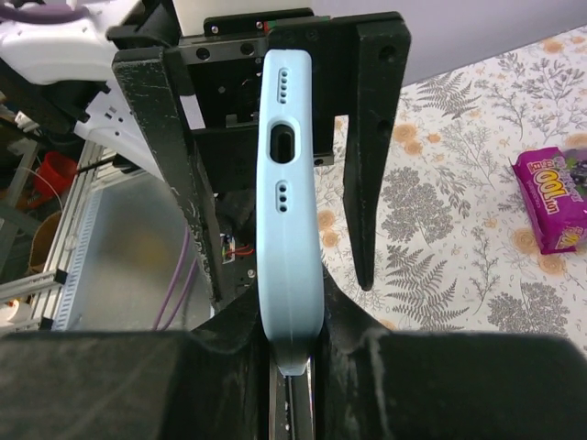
is the surface at <461, 115> further away than 1 m from cam
Yes or no? Answer: No.
Guess how far the surface at <238, 229> is from the lens. Answer: Around 0.581 m.
the depth at the surface at <524, 399>? Answer: Around 0.030 m.
depth from camera for the surface at <557, 158> Answer: Around 0.456 m.
How far is the surface at <431, 198> from the surface at <461, 115>? Answer: Around 0.181 m.
Tell me how far into the scene the surface at <431, 198> sits, measured from the camera. Answer: Around 0.572 m.
How far is the surface at <210, 207> from me, looking through this camera? Answer: Around 0.192 m.
